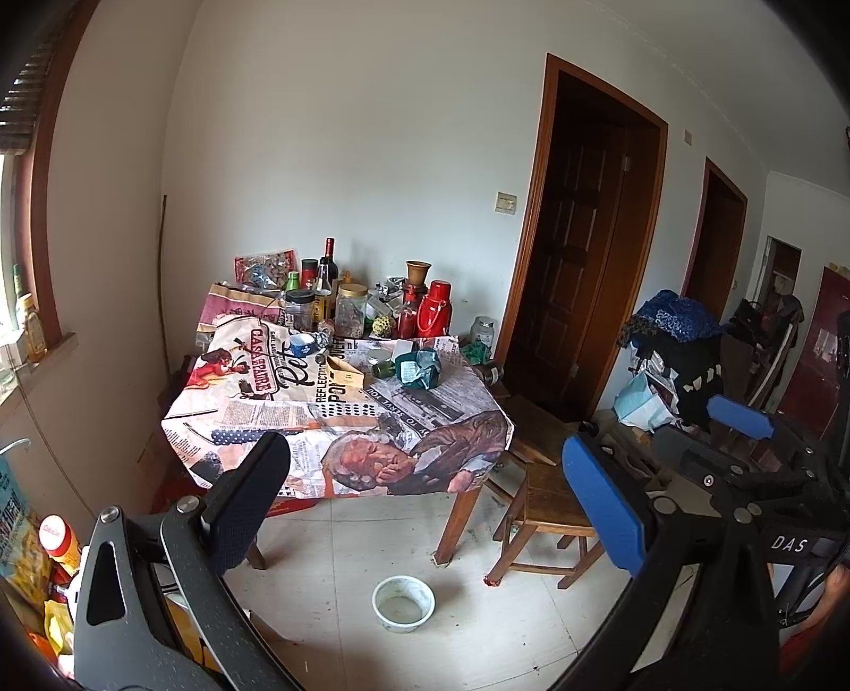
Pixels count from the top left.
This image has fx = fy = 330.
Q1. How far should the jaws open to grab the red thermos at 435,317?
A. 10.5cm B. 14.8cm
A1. A

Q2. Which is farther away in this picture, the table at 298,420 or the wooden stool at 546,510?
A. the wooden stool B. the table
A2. A

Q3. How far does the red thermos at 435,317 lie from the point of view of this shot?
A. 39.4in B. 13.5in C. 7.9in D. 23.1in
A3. A

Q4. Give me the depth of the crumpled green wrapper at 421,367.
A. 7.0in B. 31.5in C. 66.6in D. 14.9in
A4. B

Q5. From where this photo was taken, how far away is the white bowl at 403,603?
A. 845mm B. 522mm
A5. A

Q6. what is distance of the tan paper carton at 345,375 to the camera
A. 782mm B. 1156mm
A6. A

